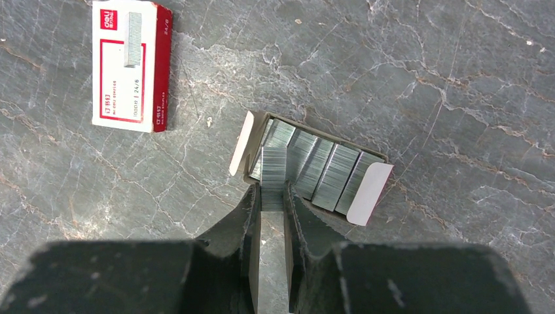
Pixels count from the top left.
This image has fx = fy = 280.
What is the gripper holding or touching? The gripper seems to be holding a silvery strip of staples between its fingertips.
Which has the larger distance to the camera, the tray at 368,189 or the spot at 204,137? The spot at 204,137.
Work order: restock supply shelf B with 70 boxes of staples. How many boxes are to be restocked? 70 boxes
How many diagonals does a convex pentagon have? A convex pentagon has five diagonals.
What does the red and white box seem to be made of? Thin cardboard
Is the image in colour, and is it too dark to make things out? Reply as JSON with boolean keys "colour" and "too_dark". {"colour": true, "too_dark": false}
